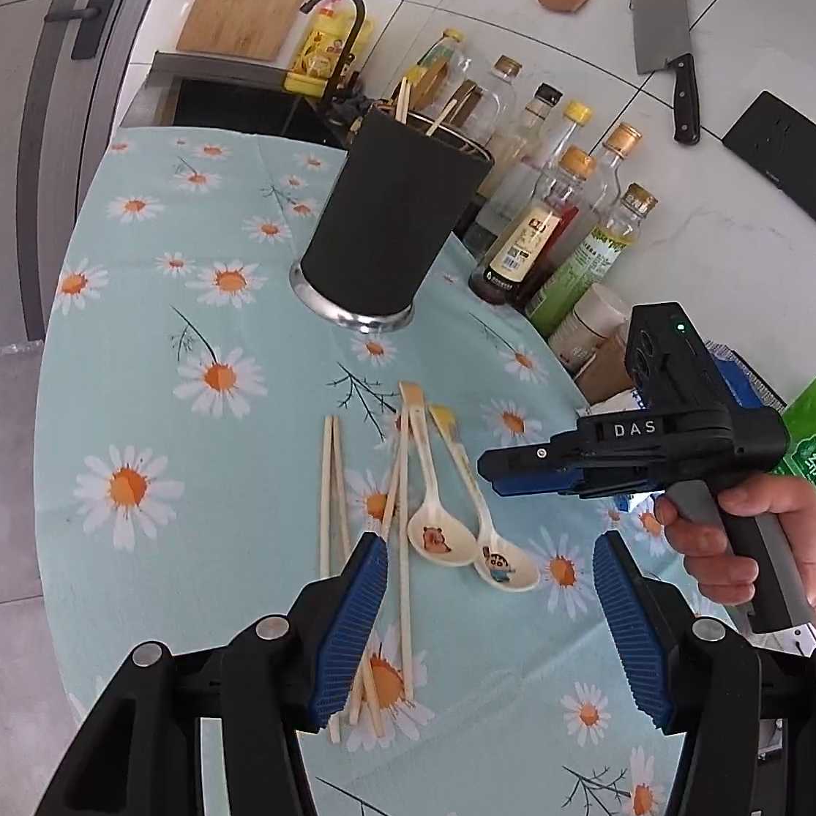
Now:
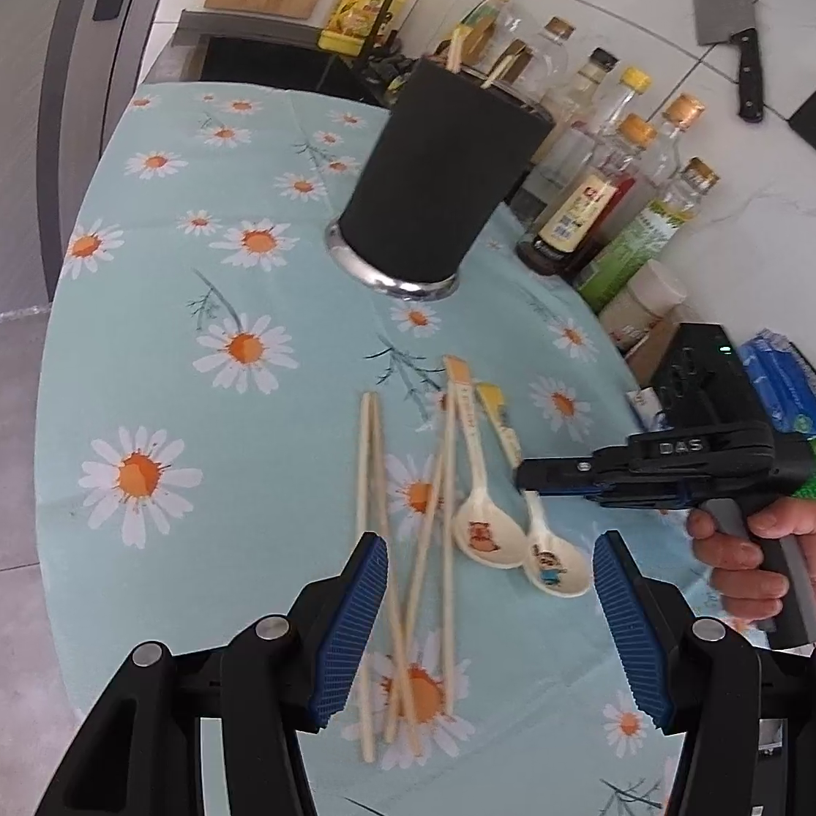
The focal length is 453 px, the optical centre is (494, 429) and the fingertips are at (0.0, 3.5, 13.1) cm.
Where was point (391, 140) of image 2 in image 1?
[347, 186]
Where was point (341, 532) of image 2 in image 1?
[308, 539]
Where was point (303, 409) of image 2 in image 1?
[272, 430]
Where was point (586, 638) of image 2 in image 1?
[539, 632]
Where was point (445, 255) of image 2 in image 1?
[400, 288]
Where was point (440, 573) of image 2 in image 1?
[397, 573]
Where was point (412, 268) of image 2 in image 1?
[369, 302]
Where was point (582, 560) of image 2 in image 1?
[529, 560]
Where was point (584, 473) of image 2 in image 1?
[542, 460]
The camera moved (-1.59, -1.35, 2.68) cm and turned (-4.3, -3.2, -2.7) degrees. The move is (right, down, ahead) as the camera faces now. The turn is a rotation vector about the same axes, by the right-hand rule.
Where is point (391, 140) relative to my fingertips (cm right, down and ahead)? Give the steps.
Same point in image 1: (347, 186)
Lens distortion: too large to triangulate
Depth by eye: about 25.0 cm
Right of the camera: about -6.8 cm
Down from the camera: about -19.1 cm
From the fingertips = (right, down, depth) - fingertips = (-6.8, -19.1, 25.0) - (0.0, 3.5, 13.1) = (-6.8, -22.6, 11.9) cm
Between the fingers? no
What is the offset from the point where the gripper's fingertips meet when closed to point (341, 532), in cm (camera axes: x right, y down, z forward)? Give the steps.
Same point in image 1: (308, 539)
Lens distortion: significant, but it mostly cancels in the depth
Without the rotation = (308, 539) rotated by (4.3, 3.2, 2.7) degrees = (335, 494)
Shift in y = 494 - 532 = -38 px
Pixels from centre = 494 - 429 = 65 px
Depth = (focal length * move down - pixels from centre * move ahead) / shift = (453 * (-1.35) - 65 * 2.68) / (-38) = (-611.55 - 174.2) / (-38) = -785.75 / (-38) = 20.7 cm
Right of the camera: about -7.4 cm
Down from the camera: about 5.0 cm
From the fingertips = (right, down, depth) - fingertips = (-7.4, 5.0, 20.7) - (0.0, 3.5, 13.1) = (-7.4, 1.5, 7.6) cm
Between the fingers? no
